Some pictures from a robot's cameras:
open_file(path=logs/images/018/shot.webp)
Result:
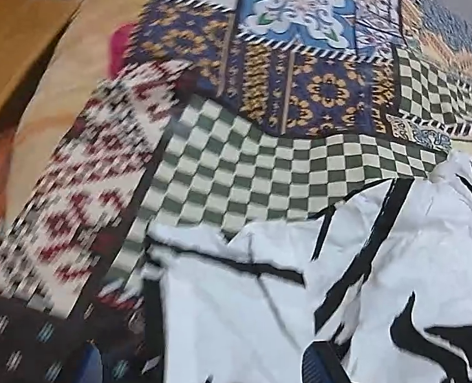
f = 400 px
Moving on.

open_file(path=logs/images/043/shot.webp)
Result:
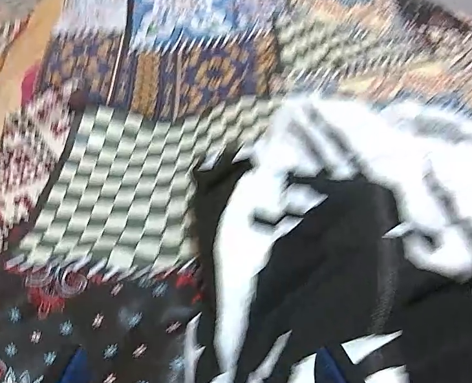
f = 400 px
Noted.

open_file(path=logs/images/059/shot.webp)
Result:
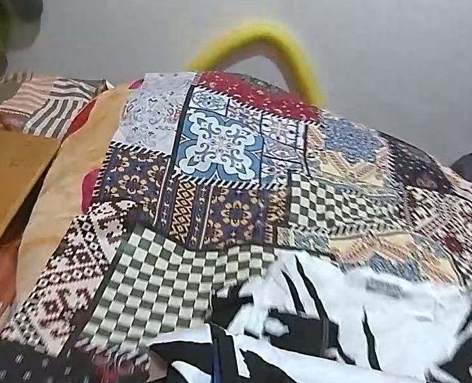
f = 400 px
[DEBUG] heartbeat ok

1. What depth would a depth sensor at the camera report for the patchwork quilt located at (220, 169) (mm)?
~596 mm
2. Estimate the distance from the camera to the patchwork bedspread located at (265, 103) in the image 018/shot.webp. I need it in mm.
~364 mm
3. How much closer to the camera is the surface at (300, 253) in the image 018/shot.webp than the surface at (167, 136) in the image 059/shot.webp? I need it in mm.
373 mm
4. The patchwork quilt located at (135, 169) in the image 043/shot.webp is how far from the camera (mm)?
~336 mm
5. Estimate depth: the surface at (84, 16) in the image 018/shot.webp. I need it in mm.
~413 mm
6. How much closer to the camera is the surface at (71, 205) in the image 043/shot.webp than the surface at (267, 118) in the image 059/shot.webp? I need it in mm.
415 mm
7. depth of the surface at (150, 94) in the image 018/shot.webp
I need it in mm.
~307 mm
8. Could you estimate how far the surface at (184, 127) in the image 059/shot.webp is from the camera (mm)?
~625 mm
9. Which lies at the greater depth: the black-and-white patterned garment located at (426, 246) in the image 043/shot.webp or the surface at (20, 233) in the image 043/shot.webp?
the surface at (20, 233) in the image 043/shot.webp
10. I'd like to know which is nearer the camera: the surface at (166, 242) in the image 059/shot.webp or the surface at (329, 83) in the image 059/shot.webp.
the surface at (166, 242) in the image 059/shot.webp
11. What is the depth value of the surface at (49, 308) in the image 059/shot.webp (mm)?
~356 mm
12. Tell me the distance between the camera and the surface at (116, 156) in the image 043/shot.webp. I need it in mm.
~352 mm
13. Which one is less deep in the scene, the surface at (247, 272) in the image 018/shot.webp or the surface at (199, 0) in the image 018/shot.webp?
the surface at (247, 272) in the image 018/shot.webp
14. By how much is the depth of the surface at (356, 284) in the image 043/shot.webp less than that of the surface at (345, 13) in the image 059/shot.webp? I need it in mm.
1093 mm
